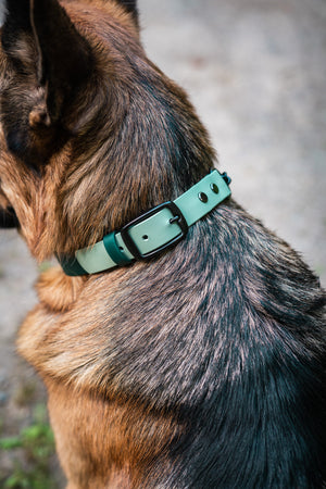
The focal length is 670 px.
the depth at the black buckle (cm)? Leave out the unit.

49.6

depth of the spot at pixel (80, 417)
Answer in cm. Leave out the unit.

53.1

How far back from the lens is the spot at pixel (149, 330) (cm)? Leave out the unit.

51.1

